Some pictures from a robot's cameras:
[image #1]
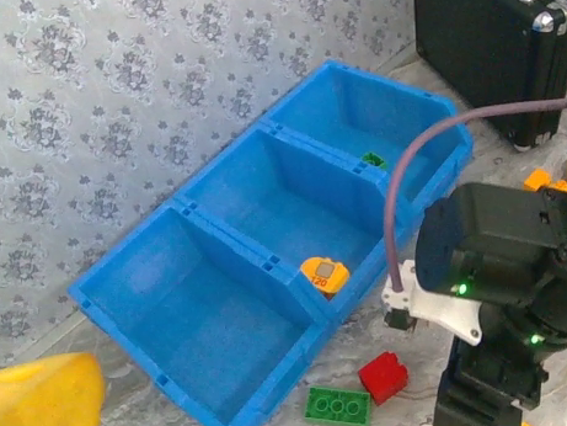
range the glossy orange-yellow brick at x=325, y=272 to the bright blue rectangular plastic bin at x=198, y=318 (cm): 17.0
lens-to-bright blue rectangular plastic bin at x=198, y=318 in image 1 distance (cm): 61.2
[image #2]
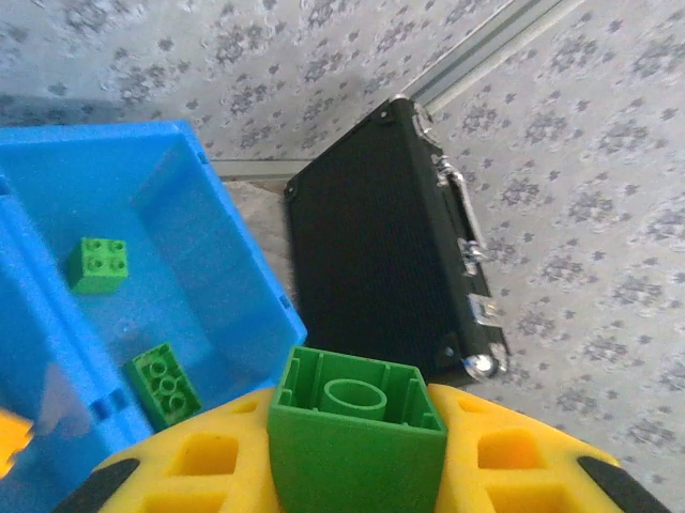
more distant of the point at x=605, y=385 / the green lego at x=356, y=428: point at x=605, y=385
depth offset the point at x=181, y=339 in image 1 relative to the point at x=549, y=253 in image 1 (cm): 35.8
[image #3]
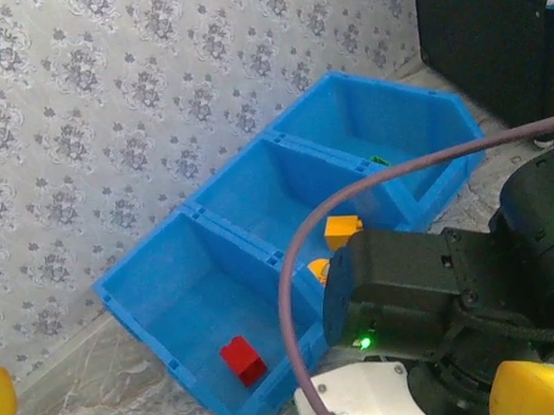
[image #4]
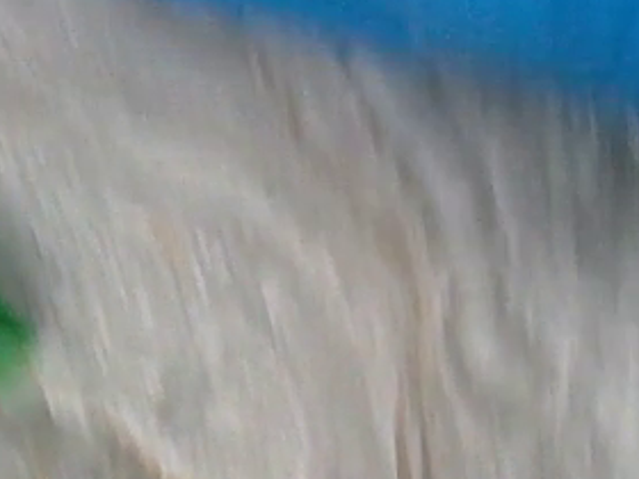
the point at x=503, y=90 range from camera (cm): 23.6
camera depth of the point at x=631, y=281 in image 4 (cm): 22.1
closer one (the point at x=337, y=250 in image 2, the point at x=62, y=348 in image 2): point at x=62, y=348 in image 2
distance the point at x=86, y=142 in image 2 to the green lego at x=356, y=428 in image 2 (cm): 29.3
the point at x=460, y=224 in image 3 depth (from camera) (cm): 60.2
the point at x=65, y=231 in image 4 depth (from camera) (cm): 24.6
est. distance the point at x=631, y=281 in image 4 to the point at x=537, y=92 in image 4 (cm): 5.5
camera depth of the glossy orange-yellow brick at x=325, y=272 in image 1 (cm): 56.8
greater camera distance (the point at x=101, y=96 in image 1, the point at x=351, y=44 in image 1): point at x=351, y=44 in image 1
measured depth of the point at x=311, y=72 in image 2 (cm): 44.8
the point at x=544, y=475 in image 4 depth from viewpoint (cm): 21.4
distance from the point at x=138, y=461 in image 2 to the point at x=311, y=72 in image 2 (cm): 44.8
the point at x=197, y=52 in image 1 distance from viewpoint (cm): 61.8
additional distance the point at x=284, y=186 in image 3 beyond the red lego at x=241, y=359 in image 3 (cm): 18.3
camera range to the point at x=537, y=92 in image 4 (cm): 23.5
